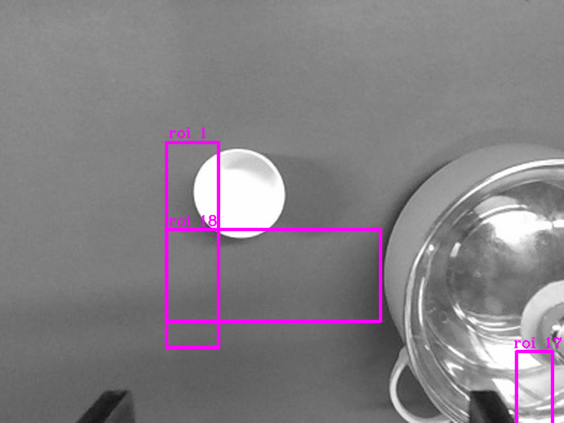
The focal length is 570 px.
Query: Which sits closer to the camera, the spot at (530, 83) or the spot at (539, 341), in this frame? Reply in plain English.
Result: Comparing the spot at (530, 83) with the spot at (539, 341), the nearer to the camera is the spot at (539, 341).
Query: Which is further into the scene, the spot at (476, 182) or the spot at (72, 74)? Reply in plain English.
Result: Looking at the spot at (476, 182) and the spot at (72, 74), the one further back is the spot at (72, 74).
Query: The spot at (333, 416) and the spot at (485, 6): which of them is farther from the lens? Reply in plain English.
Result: Given the spot at (333, 416) and the spot at (485, 6), the farther one from the lens is the spot at (333, 416).
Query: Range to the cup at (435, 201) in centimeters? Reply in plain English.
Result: The z-distance from the camera to the cup at (435, 201) is 47.5 cm.
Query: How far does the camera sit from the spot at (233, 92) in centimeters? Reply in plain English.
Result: The estimated depth of the spot at (233, 92) from the camera is 56.1 cm.
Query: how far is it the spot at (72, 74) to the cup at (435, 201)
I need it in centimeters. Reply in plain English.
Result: As the crow flies, the spot at (72, 74) to the cup at (435, 201) is 36.5 cm.
